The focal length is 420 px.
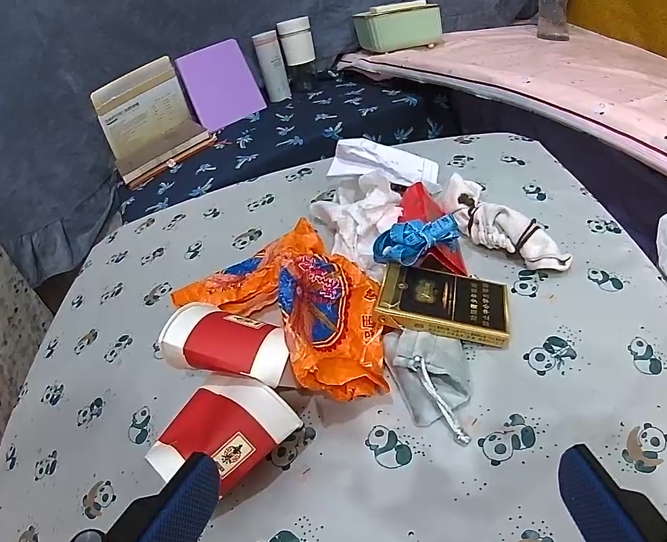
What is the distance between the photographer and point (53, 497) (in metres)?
0.26

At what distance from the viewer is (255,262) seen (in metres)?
0.41

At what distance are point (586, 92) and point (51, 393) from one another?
0.79 metres

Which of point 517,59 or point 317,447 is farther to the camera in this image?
point 517,59

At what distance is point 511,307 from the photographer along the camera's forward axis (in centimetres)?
29.0

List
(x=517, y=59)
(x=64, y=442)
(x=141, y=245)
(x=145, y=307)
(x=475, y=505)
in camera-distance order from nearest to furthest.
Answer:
(x=475, y=505) → (x=64, y=442) → (x=145, y=307) → (x=141, y=245) → (x=517, y=59)

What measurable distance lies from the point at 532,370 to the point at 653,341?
100 mm

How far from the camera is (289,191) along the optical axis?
0.52 m

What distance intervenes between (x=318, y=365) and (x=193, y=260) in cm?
27.7

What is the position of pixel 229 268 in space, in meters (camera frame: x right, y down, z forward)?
(-0.103, -0.004, 0.405)

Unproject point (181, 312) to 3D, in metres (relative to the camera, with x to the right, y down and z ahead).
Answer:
(-0.103, 0.026, 0.268)

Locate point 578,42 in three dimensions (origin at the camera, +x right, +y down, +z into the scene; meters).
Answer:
(0.652, -0.683, 0.904)

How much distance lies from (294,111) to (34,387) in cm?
75.6

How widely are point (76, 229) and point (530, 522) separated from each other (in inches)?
40.63

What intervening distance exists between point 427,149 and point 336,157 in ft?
0.54

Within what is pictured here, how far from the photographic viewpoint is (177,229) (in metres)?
0.53

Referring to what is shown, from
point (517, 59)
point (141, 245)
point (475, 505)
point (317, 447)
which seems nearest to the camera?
point (475, 505)

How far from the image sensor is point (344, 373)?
24.4 cm

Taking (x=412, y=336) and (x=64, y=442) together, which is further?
(x=64, y=442)

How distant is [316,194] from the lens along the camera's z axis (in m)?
0.49

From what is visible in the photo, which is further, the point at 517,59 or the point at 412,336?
the point at 517,59

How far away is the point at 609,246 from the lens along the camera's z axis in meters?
0.32

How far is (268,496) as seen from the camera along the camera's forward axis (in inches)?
8.92
